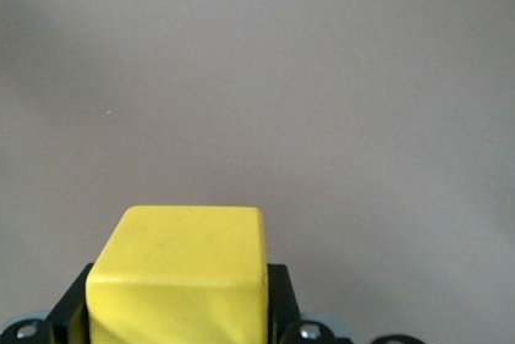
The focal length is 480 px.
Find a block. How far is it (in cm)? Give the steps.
Pixel: (180, 306)
Opposite edges: (87, 307), (267, 307)
Size in the image = 267 - 87 = 180 px
Real size ~ 4.9 cm
Distance from the camera = focal length * real size / size in the image = 480 * 4.9 / 180 = 13.1 cm
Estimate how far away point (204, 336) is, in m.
0.127
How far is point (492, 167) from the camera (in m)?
0.362
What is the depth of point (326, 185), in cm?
38.1
